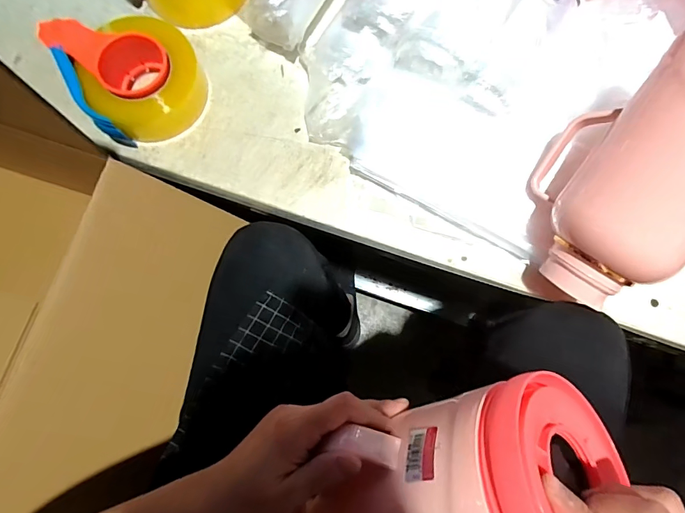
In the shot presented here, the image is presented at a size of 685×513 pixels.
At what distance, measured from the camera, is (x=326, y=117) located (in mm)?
503

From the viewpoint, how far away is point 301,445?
0.295 m

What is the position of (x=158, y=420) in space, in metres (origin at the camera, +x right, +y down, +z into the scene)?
(-0.223, 0.200, 0.511)

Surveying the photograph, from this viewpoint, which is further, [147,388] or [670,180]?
[147,388]

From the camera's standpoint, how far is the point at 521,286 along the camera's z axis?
45.8cm

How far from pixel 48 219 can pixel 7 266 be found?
0.109 meters

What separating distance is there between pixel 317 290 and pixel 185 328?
20.1 cm

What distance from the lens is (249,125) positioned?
508mm

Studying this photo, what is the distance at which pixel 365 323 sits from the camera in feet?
3.259

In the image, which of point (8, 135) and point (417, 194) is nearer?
point (417, 194)

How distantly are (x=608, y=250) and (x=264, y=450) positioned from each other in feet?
1.116

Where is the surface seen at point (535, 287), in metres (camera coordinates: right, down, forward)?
(0.219, 0.035, 0.455)

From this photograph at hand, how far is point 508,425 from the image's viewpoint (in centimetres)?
23.9

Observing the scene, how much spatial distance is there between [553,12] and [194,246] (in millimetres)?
516

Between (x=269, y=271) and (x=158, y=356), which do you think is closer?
(x=269, y=271)

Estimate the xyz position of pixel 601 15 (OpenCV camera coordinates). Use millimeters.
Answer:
(303, -282, 467)

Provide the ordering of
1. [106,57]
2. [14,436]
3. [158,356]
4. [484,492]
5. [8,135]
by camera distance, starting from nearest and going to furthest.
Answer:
[484,492] → [14,436] → [106,57] → [158,356] → [8,135]

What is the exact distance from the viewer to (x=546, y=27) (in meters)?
0.452

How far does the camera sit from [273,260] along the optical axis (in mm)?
440

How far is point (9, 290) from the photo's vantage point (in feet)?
2.629

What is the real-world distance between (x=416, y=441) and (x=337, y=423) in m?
0.058

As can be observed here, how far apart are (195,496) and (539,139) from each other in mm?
493

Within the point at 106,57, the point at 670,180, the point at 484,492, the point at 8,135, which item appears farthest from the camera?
the point at 8,135
